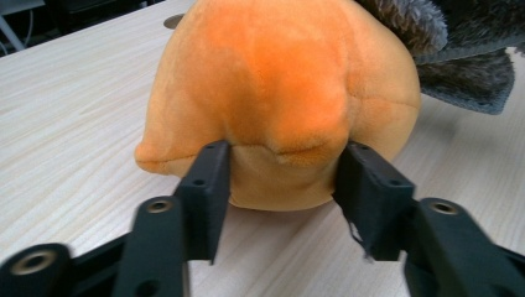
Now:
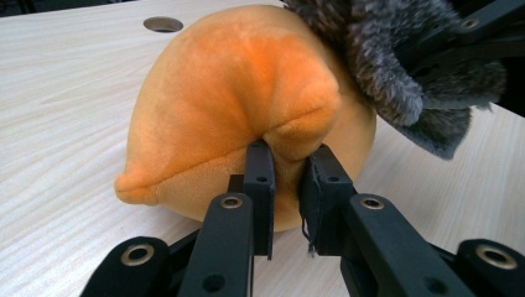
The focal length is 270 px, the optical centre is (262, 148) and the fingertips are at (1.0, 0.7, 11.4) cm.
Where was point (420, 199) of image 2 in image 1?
[489, 159]
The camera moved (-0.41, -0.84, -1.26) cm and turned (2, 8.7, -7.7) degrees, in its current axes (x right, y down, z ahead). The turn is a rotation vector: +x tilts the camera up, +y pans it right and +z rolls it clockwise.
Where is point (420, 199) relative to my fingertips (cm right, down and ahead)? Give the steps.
Same point in image 1: (489, 159)
Lens distortion: small
With the camera's turn undone = (489, 159) rotated by (-2, -8.7, 7.7) degrees = (424, 192)
Parallax in y = 192 - 199 = -7 px, too small to triangulate
Estimated depth: about 21.7 cm
Right of the camera = (x - centre x) * depth / focal length = (420 - 262) * 21.7 / 270 = 12.7 cm
Down from the camera = (y - centre y) * depth / focal length = (199 - 148) * 21.7 / 270 = 4.1 cm
Offset = (right, down, depth) - fingertips = (12.7, 4.1, 21.7) - (1.0, 0.7, 11.4) = (11.7, 3.4, 10.3) cm
Would closing now pinch that exact spot? no
